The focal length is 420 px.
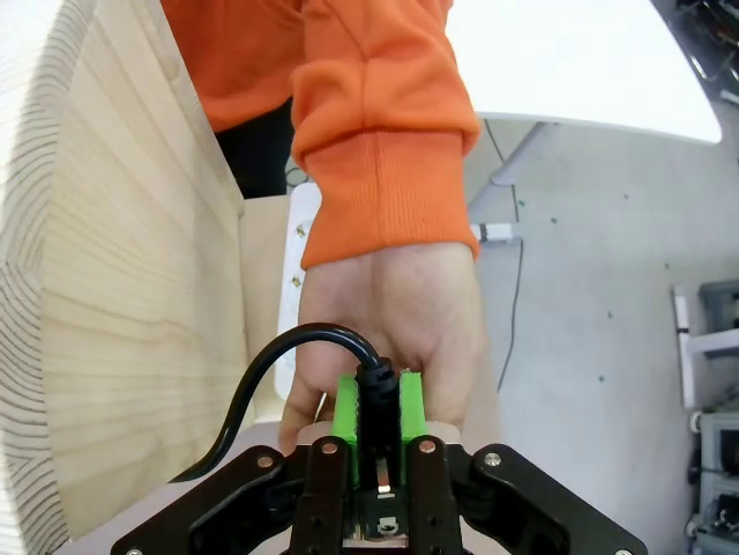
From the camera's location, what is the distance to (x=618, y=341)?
54.45 inches

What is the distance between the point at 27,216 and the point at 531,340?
1.45 meters

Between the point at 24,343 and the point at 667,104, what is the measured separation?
82.1 cm

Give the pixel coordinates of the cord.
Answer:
(256,367)

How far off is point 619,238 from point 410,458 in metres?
1.72

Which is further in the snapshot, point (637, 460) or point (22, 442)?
point (637, 460)

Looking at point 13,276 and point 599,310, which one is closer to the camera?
point 13,276

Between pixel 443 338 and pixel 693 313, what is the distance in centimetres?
188.0

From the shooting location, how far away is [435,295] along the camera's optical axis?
174 millimetres

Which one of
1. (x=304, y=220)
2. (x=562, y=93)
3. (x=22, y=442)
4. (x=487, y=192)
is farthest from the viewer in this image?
(x=487, y=192)

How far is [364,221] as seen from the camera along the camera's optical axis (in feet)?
0.60

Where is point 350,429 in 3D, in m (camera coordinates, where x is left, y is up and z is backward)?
(0.005, -0.040, -0.113)

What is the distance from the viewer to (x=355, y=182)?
0.610ft

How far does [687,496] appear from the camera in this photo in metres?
1.27

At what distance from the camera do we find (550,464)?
1.27 meters

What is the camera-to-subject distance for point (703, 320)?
144.3cm

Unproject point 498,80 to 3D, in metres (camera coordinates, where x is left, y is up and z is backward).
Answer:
(-0.174, 0.280, -0.504)

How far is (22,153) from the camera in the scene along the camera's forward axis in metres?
0.07
